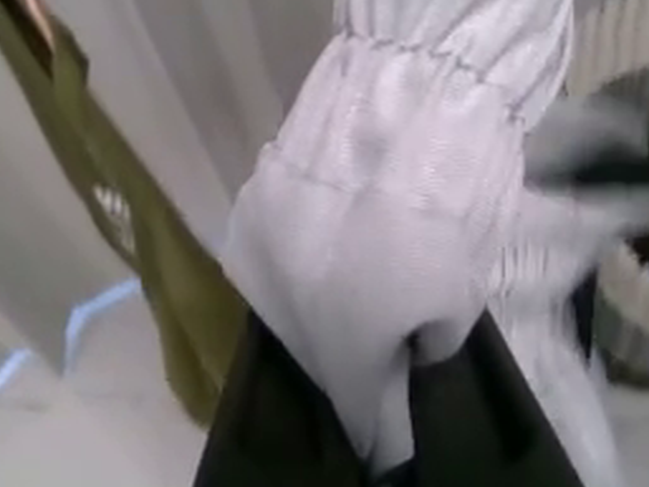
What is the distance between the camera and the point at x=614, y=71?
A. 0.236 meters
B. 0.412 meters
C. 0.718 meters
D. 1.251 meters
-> D.
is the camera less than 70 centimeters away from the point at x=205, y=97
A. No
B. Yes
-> A.
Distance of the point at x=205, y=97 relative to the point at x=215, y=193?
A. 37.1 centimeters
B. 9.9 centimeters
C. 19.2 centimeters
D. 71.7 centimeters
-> C.
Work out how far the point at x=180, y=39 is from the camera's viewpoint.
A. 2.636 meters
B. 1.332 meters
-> B.
